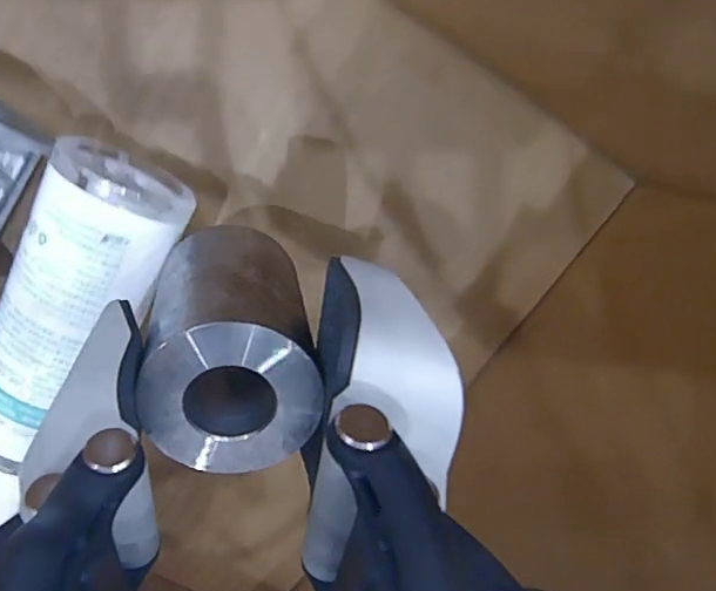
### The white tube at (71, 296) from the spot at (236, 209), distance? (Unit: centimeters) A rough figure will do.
6 cm.

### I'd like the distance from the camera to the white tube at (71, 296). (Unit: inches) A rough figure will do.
5 in.

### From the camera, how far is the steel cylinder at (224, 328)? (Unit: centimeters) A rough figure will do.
10 cm.

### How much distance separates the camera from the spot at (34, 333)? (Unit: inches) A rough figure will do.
5 in.

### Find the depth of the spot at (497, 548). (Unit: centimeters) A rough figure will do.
16 cm.

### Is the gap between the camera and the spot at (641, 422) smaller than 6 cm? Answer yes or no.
No.

